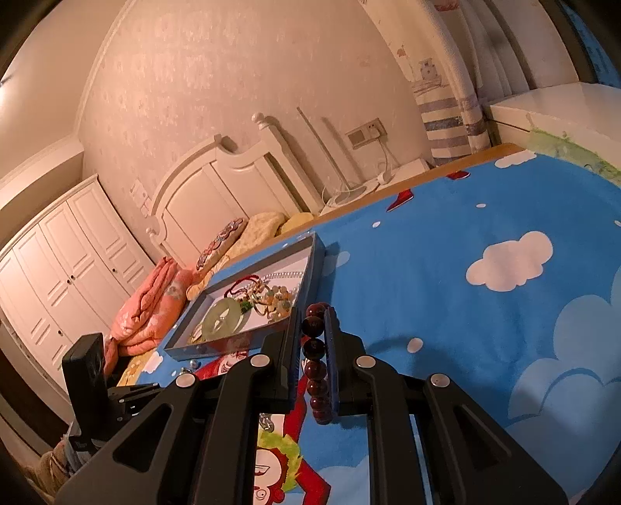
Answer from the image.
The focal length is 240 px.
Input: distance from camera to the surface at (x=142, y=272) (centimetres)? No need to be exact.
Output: 202 cm
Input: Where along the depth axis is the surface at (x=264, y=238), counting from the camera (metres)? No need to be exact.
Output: 1.11 m
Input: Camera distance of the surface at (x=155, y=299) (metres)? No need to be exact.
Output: 1.08 m
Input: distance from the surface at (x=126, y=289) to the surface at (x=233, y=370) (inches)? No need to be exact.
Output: 99 in
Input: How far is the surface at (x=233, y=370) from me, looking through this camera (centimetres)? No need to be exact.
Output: 7 cm
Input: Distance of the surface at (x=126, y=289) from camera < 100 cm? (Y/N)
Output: N
